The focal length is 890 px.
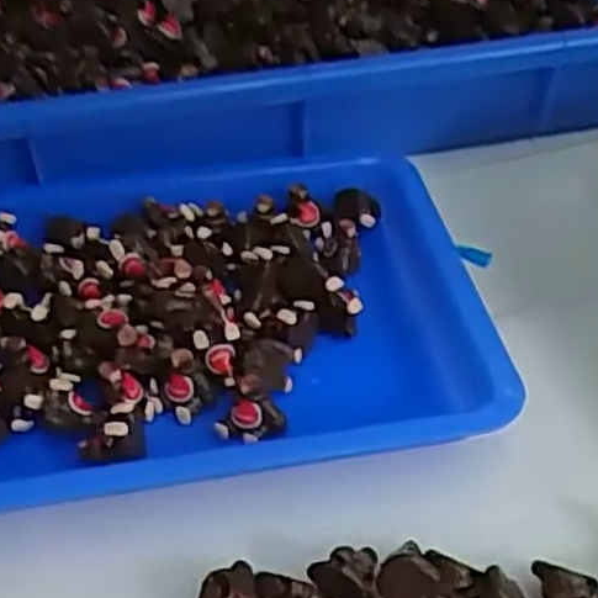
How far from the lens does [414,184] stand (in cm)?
41.6

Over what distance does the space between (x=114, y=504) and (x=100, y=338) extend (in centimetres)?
6.1

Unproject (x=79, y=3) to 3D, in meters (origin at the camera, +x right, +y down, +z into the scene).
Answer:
(-0.106, -0.143, 0.441)

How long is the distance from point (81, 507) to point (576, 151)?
320 mm

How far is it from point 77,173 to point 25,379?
4.19 inches

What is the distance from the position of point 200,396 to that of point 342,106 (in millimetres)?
155

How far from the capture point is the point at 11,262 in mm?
366

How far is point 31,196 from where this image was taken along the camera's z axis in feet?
1.27

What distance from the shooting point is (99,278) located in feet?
1.15

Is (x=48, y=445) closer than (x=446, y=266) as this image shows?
Yes

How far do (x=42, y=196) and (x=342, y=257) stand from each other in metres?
0.13

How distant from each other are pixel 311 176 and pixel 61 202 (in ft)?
0.36

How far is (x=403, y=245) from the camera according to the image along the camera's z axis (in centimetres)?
40.4

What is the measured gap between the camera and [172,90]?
380 millimetres

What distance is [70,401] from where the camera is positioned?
31.4cm

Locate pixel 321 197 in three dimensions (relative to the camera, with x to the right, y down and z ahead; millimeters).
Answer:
(10, -46, 412)

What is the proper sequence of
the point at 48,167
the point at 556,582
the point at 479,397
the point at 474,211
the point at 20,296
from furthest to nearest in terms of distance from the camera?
the point at 474,211
the point at 48,167
the point at 20,296
the point at 479,397
the point at 556,582

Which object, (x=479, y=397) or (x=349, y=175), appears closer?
(x=479, y=397)

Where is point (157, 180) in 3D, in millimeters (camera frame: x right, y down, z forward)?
(-62, -52, 395)

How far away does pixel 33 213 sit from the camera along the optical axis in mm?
387

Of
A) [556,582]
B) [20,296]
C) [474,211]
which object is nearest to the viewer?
[556,582]

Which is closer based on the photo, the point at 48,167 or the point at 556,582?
the point at 556,582

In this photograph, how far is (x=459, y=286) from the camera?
0.39m
